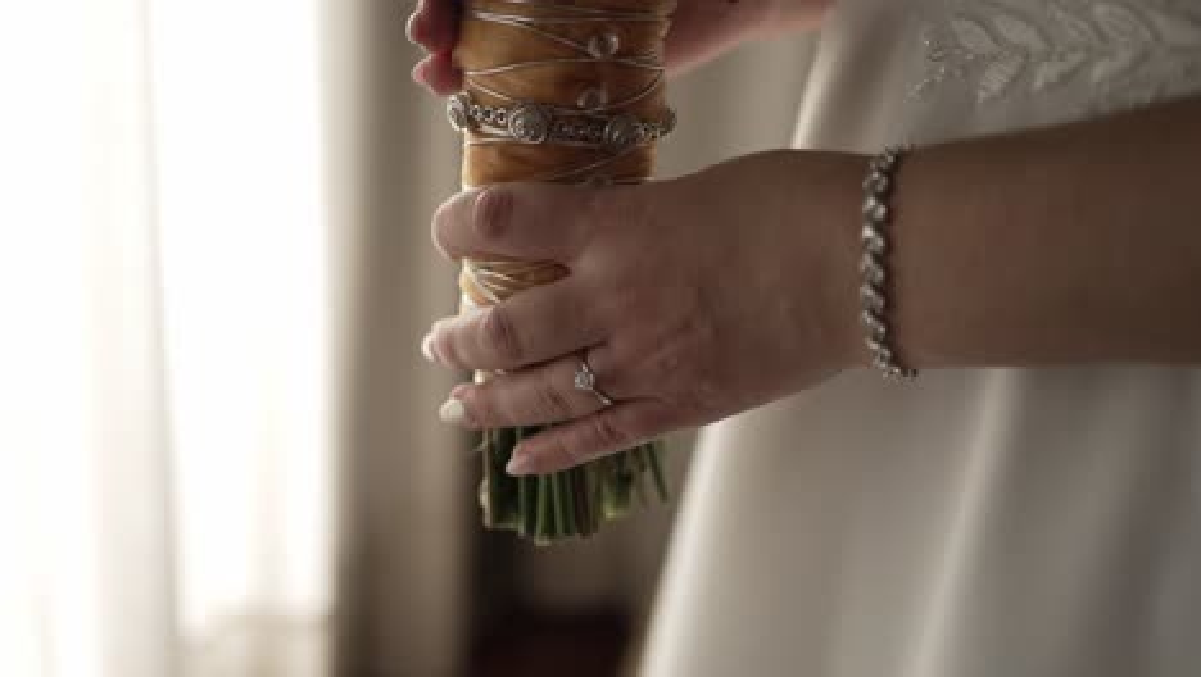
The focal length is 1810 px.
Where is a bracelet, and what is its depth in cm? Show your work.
Location: (878, 260)
Edge pixels: (878, 155), (886, 378)
Size in pixels = √((886 - 878)² + (378 - 155)²) = 223 px
Real size ≈ 5.9 cm
Depth = focal length × real size / size in pixels = 1810 × 5.9 / 223 = 47.9 cm
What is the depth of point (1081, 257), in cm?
44.9
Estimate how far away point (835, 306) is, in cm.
48.8
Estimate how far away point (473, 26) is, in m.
0.553
